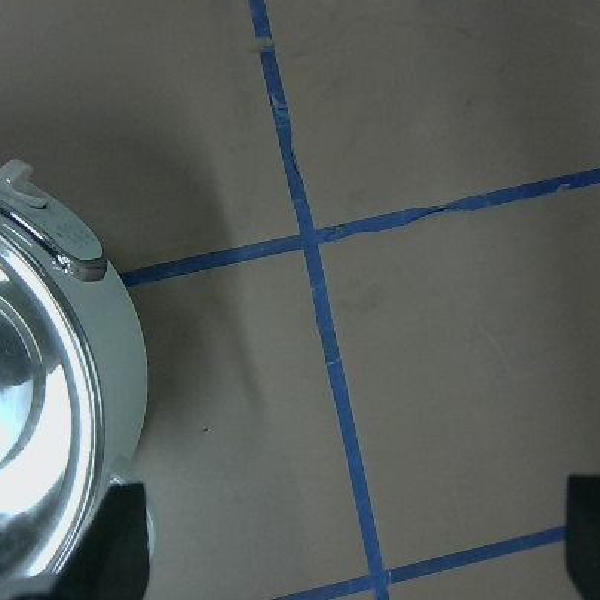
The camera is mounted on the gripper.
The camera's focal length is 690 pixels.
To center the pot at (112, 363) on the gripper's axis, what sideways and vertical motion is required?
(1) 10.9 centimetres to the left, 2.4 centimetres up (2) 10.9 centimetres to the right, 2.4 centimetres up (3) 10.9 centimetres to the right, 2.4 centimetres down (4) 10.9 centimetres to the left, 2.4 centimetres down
4
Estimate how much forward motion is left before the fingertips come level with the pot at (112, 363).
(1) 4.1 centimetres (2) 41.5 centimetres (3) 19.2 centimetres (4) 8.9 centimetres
3
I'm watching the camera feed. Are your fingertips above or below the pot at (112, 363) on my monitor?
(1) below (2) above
1
